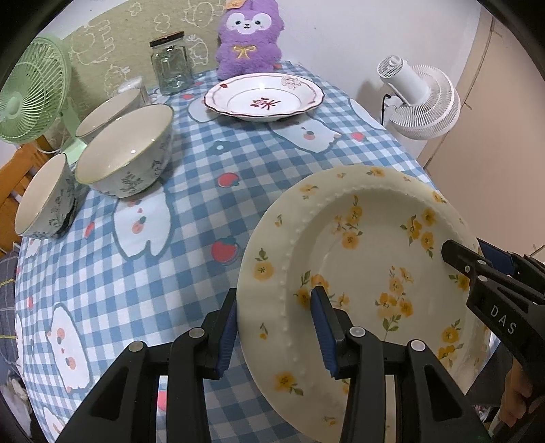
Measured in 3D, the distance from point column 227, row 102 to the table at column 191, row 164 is 138 millimeters.
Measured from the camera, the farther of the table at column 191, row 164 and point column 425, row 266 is the table at column 191, row 164.
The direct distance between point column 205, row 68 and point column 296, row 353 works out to 578 millimeters.
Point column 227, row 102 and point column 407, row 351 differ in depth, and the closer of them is point column 407, row 351.
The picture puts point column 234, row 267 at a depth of 169 millimeters.
